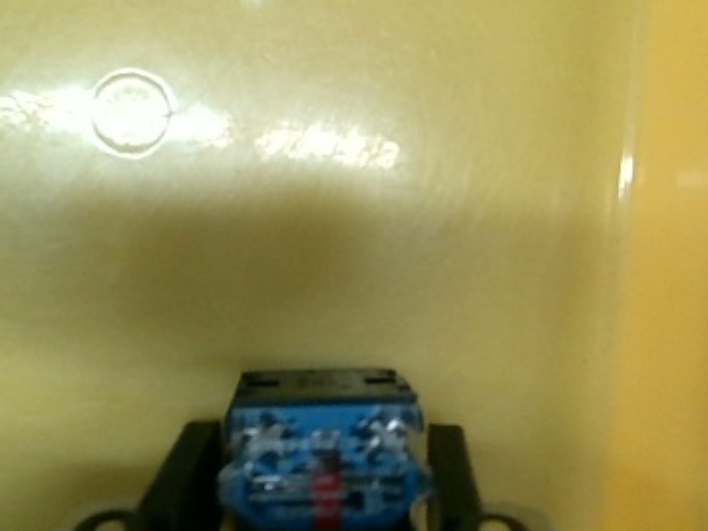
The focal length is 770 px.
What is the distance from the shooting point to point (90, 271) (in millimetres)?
155

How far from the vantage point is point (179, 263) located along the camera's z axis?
15.8 cm

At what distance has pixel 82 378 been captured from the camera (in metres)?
0.16

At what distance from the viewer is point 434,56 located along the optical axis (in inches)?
6.37

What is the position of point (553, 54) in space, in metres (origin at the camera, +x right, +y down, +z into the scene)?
(0.044, -0.047, 0.166)

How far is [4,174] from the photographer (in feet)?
0.50

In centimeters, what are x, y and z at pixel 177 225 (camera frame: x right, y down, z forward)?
(-3.6, -0.8, 15.7)

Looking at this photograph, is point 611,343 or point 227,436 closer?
point 227,436

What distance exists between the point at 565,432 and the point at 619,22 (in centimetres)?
9.3

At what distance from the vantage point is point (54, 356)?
156 mm

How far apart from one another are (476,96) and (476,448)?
7.7cm

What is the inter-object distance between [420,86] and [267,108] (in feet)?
0.11

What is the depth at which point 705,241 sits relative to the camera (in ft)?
0.52

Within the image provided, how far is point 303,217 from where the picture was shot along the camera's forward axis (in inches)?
6.33

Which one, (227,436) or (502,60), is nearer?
(227,436)

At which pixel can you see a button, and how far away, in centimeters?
(325, 476), 13.6 centimeters

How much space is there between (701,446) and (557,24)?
94mm
